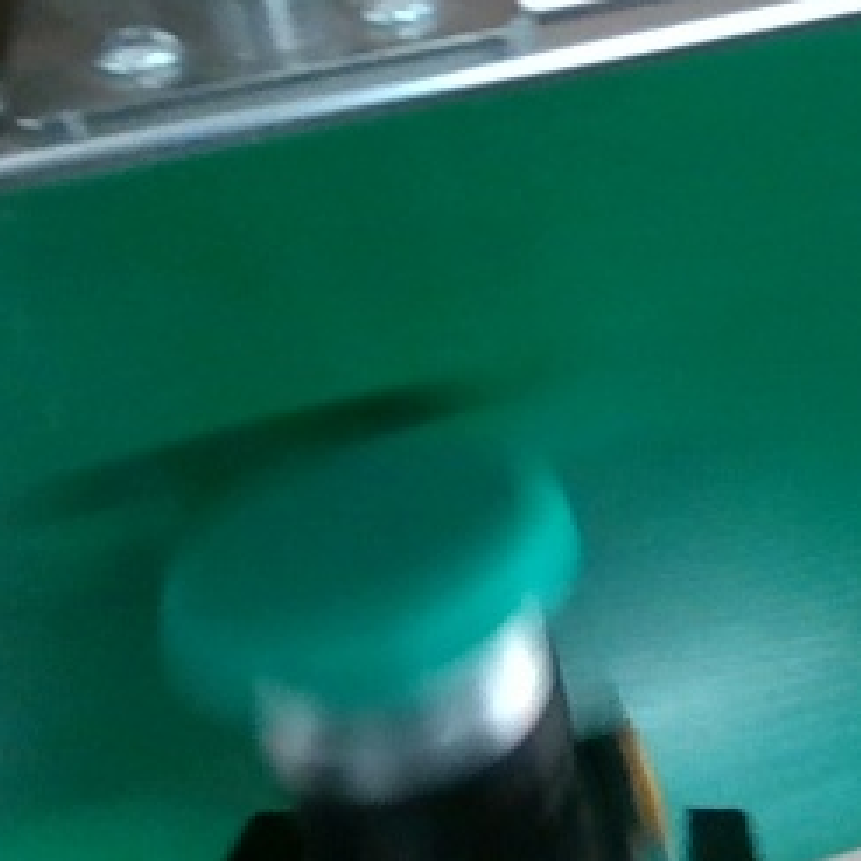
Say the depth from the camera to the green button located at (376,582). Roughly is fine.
around 5 inches
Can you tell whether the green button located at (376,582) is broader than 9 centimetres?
no
